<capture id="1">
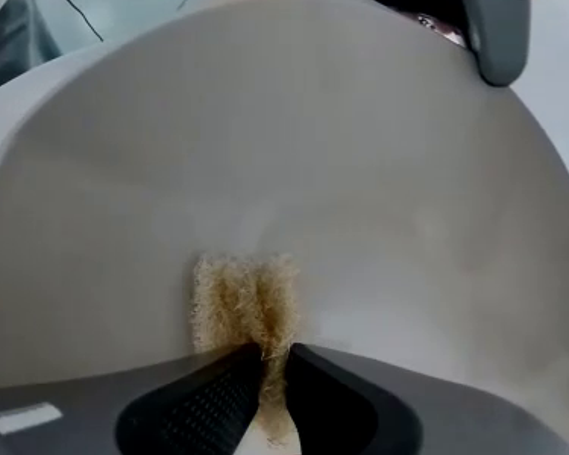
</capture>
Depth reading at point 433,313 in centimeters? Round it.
From the viewpoint of this photo, point 433,313 is 12 cm away.
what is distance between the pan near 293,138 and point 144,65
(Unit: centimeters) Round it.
The segment joining the pan near 293,138 and point 144,65 has a length of 8 cm.
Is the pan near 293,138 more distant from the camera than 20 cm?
no
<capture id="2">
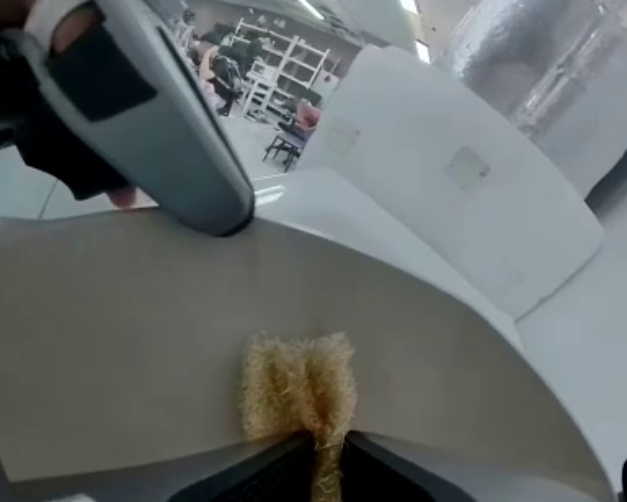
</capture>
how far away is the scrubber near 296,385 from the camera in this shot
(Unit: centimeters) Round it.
The camera sees the scrubber near 296,385 at a depth of 10 cm.
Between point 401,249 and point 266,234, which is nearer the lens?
Between point 266,234 and point 401,249, the one closer to the camera is point 266,234.
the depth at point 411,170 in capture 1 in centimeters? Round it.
The camera depth at point 411,170 in capture 1 is 12 cm.
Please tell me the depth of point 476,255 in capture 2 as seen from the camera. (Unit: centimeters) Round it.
The depth of point 476,255 in capture 2 is 36 cm.
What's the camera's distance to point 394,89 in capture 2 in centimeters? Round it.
The depth of point 394,89 in capture 2 is 37 cm.
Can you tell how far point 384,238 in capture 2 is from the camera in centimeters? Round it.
The distance from the camera to point 384,238 in capture 2 is 32 cm.
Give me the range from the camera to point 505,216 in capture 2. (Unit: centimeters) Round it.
From the lens, point 505,216 in capture 2 is about 33 cm away.
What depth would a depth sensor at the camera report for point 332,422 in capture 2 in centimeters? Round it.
Point 332,422 in capture 2 sits 9 cm from the camera.
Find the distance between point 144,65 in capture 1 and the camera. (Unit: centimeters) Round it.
Along the camera's viewing axis, point 144,65 in capture 1 is 8 cm out.
